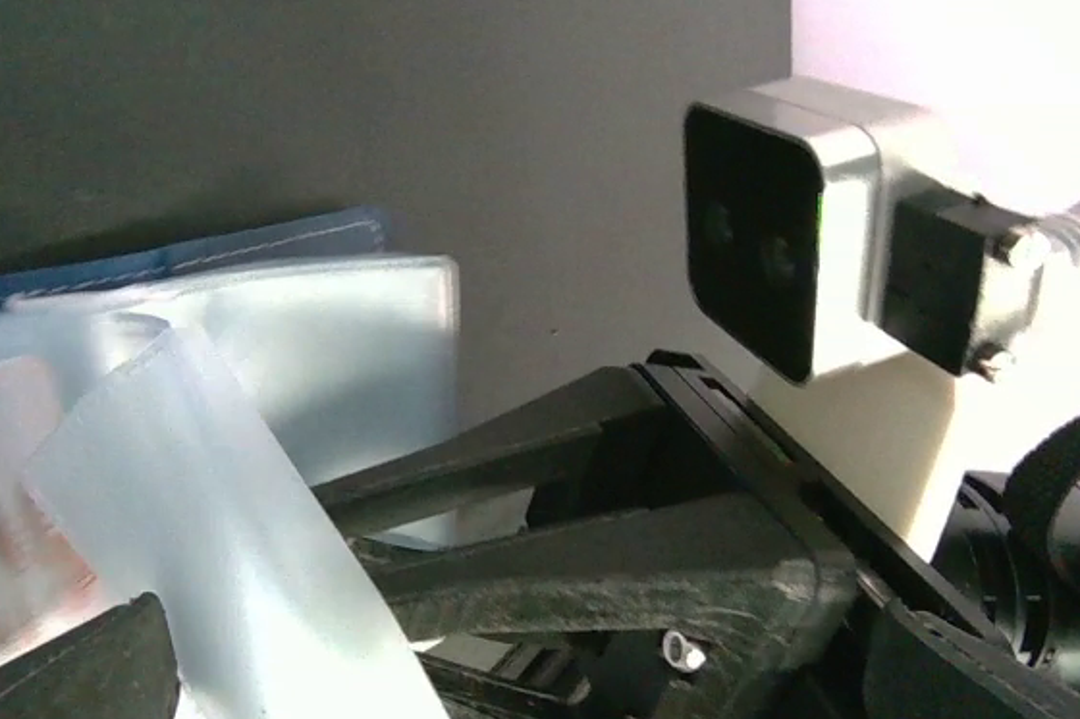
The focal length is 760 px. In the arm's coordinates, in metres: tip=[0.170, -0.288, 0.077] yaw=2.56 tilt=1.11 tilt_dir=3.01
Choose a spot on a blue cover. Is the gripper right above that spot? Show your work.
Blue cover: pixel (353, 232)
Where the gripper would land: (161, 567)
Error right in the picture ≈ 0.046 m
Error up in the picture ≈ 0.064 m
Picture right, in the arm's axes = (cos(yaw), sin(yaw)) = (cos(2.56), sin(2.56)) = (-0.836, 0.549)
Picture up, in the arm's axes = (-sin(yaw), cos(yaw)) = (-0.549, -0.836)
Move = error right · picture right + error up · picture up = 0.046 · (-0.836, 0.549) + 0.064 · (-0.549, -0.836) = (-0.074, -0.028) m
Goal = tip + move = (0.170, -0.288) + (-0.074, -0.028) = (0.096, -0.316) m
Length of the move = √((-0.074)² + (-0.028)²) = 0.079 m
Lined up (within 0.02 m)? 0.079 ≥ 0.02, so no
